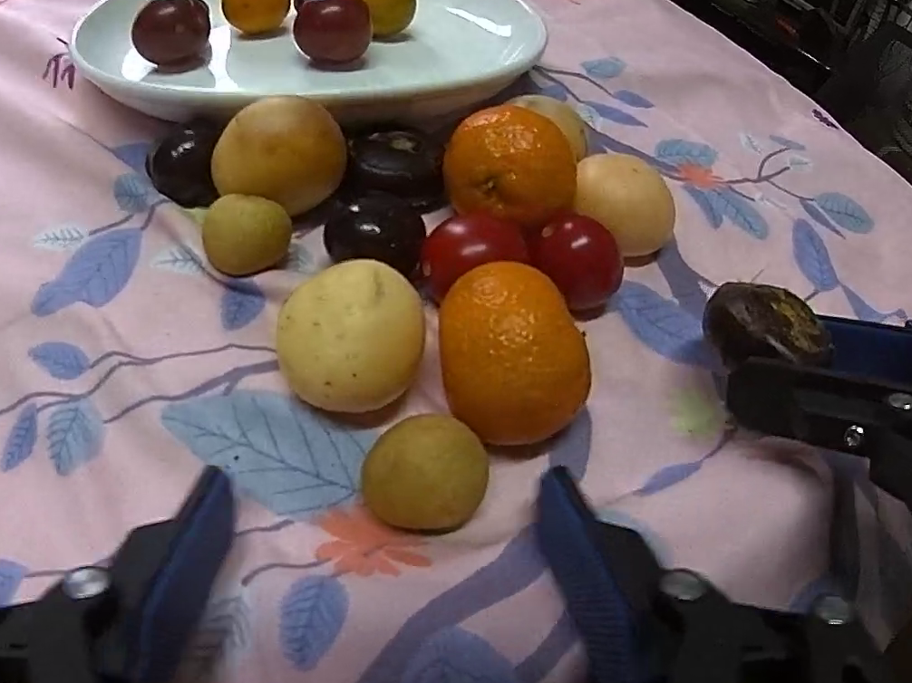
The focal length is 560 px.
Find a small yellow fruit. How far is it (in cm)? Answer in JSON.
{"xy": [425, 471], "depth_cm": 11.8}
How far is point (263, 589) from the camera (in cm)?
10.2
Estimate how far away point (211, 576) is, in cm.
9.7
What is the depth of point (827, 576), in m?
0.099
